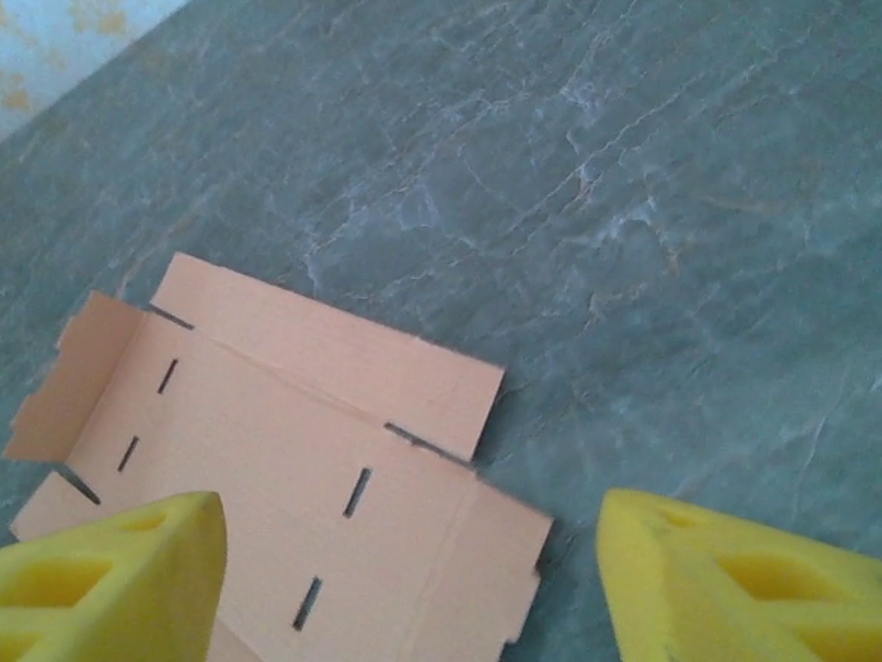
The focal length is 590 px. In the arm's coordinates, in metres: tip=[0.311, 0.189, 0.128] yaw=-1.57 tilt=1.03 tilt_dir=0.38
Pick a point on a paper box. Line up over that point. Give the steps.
Paper box: at (330, 424)
Spot straight below the gripper: (605, 553)
Offset right in the picture ~ -0.108 m
Offset up in the picture ~ 0.054 m
Picture right, in the arm's axes = (cos(yaw), sin(yaw)) = (cos(-1.57), sin(-1.57)) = (0.001, -1.000)
Picture up, in the arm's axes = (-sin(yaw), cos(yaw)) = (1.000, 0.001)
Move = offset right * picture right + offset up * picture up = -0.108 * (0.001, -1.000) + 0.054 * (1.000, 0.001) = (0.054, 0.108) m
Goal = tip + move = (0.311, 0.189) + (0.054, 0.108) = (0.365, 0.297) m
Distance to move = sqrt(0.054**2 + 0.108**2) = 0.121 m
Lined up before the move (within 0.02 m)? 0.121 >= 0.02, so no
